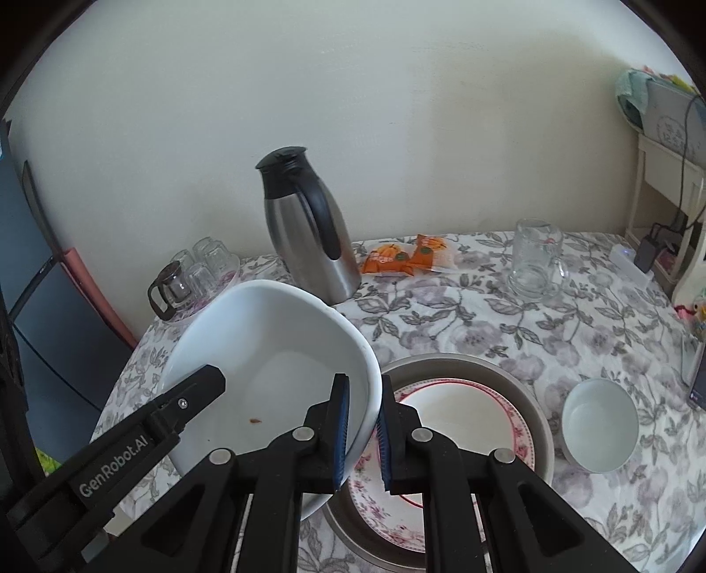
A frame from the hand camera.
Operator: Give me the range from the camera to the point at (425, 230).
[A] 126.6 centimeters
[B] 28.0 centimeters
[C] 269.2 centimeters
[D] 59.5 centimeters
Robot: D
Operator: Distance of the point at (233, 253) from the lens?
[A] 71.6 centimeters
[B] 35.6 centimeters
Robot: A
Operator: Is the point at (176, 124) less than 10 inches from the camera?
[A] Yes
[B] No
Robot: B
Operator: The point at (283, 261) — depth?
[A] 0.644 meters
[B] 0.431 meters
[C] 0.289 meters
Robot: B
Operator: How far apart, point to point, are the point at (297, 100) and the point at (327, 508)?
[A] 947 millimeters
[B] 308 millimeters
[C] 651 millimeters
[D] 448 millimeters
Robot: C
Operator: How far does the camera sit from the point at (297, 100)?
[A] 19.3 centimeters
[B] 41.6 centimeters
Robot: B
